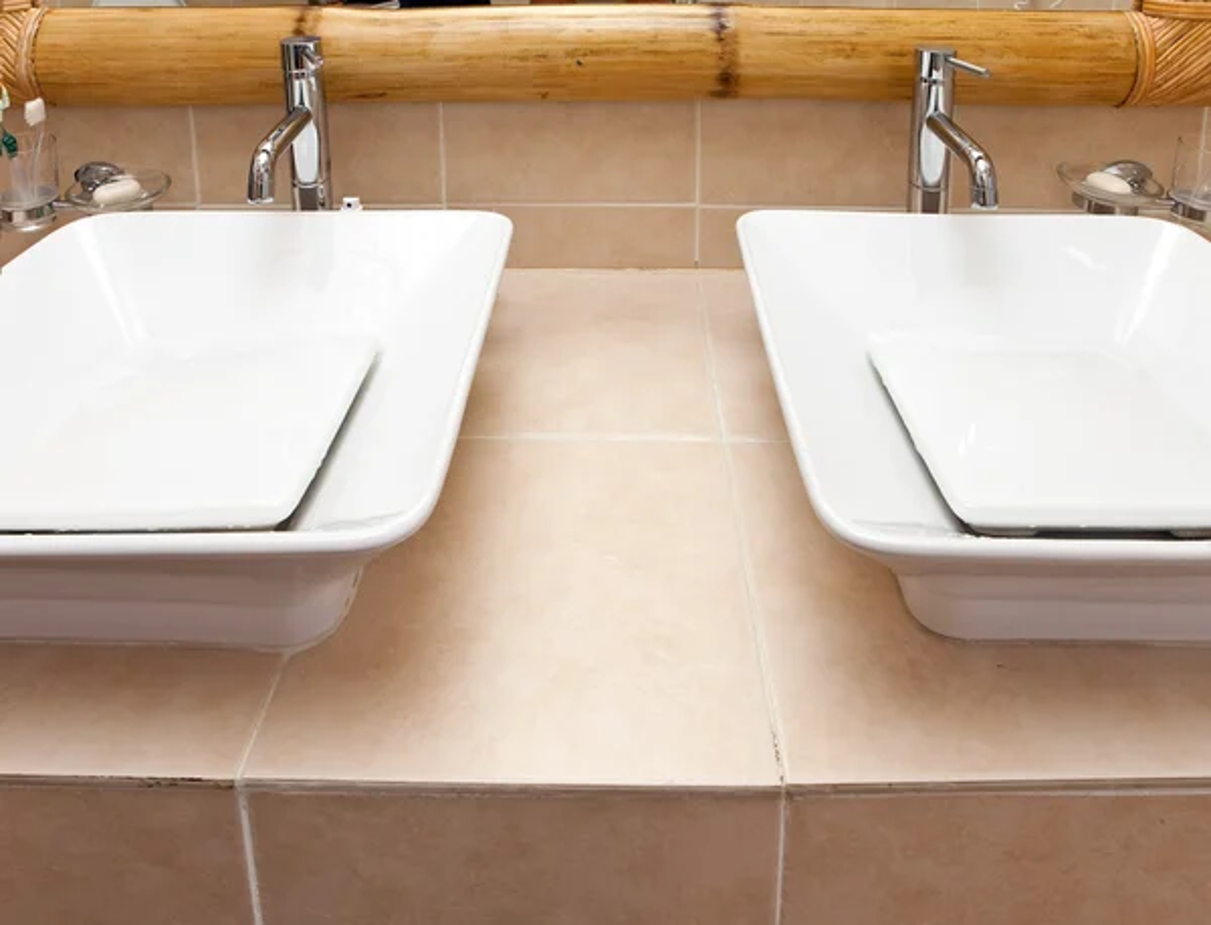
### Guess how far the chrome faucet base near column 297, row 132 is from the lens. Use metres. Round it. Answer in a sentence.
The z-distance from the camera to the chrome faucet base near column 297, row 132 is 2.1 m.

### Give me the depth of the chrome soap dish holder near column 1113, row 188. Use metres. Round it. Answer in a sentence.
Relative to the camera, the chrome soap dish holder near column 1113, row 188 sits at a depth of 2.2 m.

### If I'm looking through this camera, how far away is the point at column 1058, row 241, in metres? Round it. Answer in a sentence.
Seen from the camera, the point at column 1058, row 241 lies at a depth of 2.1 m.

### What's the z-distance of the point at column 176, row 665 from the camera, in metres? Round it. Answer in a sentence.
Measured from the camera, the point at column 176, row 665 is 1.6 m away.

